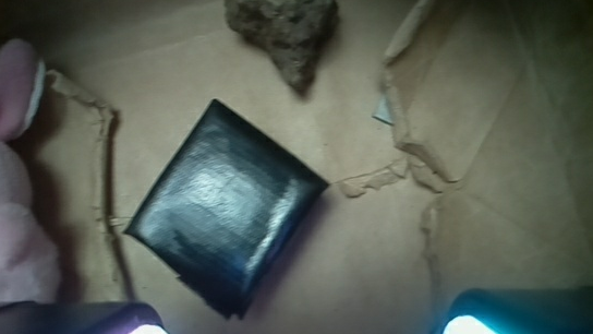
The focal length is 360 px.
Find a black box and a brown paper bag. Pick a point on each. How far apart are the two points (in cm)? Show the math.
Black box: pixel (227, 207), depth ≈ 10.0 cm
Brown paper bag: pixel (506, 185), depth ≈ 12.1 cm
Difference in the image plane ≈ 9.2 cm
Depth difference = 12.1 − 10.0 = 2.1 cm
Distance = √(difference in the image plane² + depth difference²) = √(9.2² + 2.1²) = 9.4 cm
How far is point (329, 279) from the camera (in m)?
0.121
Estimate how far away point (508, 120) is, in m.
0.121
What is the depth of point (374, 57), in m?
0.126
